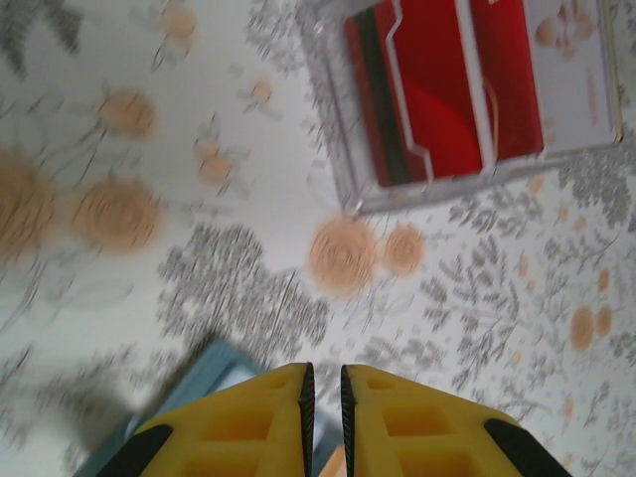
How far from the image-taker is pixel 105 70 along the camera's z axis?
144mm

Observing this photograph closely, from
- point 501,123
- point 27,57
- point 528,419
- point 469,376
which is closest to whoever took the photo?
point 27,57

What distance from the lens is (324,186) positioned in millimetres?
195

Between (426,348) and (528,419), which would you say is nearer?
(426,348)

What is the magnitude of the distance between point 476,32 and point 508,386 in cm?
23.7

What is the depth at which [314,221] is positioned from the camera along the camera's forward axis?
193 mm

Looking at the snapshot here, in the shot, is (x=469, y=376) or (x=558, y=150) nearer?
(x=558, y=150)

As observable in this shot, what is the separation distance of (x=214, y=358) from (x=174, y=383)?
1.9 centimetres

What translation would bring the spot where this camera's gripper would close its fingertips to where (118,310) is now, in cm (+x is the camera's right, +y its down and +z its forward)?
(-8.0, -0.7, 5.5)

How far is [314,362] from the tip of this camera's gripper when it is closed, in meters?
0.105

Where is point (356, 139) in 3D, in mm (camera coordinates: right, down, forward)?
(18, -53, 205)

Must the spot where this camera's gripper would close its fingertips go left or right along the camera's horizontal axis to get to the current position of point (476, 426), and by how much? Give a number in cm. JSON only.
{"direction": "right", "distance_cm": 2.3}

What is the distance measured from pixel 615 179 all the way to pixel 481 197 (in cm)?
19.9

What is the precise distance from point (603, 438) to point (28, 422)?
1.462 feet

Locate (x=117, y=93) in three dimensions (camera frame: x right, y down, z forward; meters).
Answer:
(-0.078, -0.055, 0.147)

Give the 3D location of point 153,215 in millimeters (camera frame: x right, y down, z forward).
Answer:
(-67, -10, 154)

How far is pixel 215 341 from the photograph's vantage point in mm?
168

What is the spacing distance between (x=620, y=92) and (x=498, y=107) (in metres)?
0.283

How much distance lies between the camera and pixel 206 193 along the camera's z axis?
165mm

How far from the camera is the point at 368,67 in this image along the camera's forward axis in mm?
191

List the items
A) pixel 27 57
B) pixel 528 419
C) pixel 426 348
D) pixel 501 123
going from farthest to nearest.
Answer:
pixel 528 419
pixel 426 348
pixel 501 123
pixel 27 57

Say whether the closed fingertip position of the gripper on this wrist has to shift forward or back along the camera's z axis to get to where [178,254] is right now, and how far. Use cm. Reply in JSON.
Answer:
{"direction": "forward", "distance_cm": 6.6}

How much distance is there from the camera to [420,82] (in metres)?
0.175

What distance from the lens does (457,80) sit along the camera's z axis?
0.559 feet

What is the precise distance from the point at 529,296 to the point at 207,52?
10.68 inches

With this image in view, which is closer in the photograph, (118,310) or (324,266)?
(118,310)

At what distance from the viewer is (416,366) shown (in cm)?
23.1
